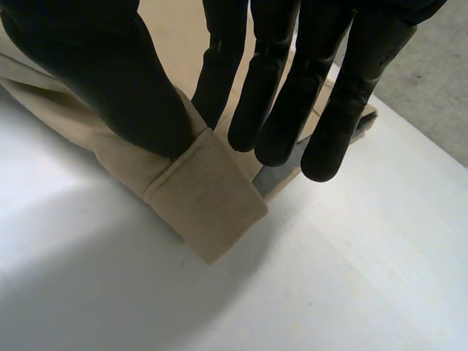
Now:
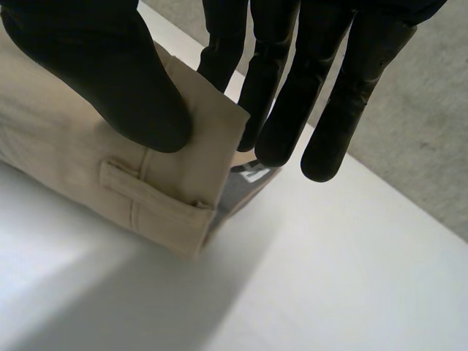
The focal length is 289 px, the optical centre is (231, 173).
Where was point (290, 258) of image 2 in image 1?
[370, 223]
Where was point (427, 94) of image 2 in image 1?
out of view
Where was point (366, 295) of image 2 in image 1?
[451, 275]
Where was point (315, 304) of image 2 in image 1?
[396, 271]
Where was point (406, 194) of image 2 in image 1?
out of view
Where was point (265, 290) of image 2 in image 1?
[346, 247]
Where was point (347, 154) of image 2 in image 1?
[426, 137]
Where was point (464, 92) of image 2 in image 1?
out of view
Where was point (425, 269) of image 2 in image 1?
out of view
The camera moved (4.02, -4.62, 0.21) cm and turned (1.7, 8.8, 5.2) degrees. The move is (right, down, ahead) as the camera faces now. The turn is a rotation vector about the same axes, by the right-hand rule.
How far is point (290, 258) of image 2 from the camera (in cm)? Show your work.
Match in image 1: (370, 223)
Lens distortion: small
Corrected for the turn = (370, 223) rotated by (-1.7, -8.8, -5.2) degrees = (323, 218)
Parallax in y = 218 - 258 = -40 px
Pixels from centre = 218 - 173 = 45 px
Depth = (focal length * move down - pixels from centre * move ahead) / parallax = (289 * (-4.62) - 45 * 0.21) / (-40) = (-1335.18 - 9.45) / (-40) = -1344.63 / (-40) = 33.6 cm
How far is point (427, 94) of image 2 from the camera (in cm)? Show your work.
Match in image 1: out of view, so can't triangulate
Estimated depth ≈ 55.8 cm
